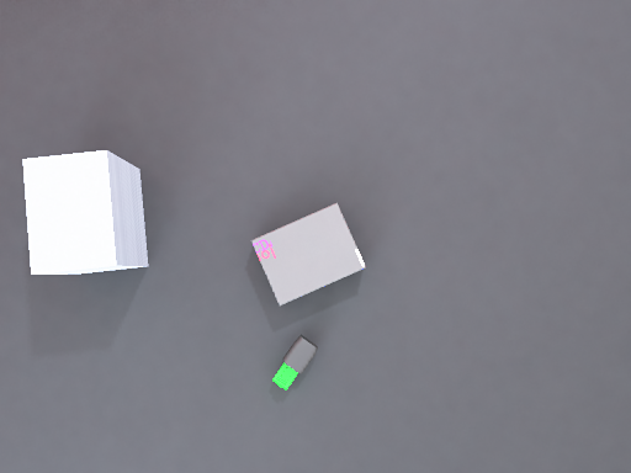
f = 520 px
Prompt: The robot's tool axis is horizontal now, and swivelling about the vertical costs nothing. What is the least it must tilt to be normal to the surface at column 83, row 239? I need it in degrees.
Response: 90°.

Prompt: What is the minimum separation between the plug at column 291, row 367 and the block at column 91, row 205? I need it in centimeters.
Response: 11 cm.

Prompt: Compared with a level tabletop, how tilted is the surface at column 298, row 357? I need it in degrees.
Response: 0°.

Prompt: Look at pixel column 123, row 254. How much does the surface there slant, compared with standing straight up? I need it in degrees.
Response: 0°.

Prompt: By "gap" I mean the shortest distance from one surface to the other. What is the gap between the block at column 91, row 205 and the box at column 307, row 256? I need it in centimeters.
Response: 8 cm.

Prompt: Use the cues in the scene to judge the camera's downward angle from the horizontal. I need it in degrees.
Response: 86°.

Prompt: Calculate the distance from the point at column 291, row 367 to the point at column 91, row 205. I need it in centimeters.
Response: 16 cm.

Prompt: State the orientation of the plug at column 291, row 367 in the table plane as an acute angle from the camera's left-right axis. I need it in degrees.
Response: 55°.

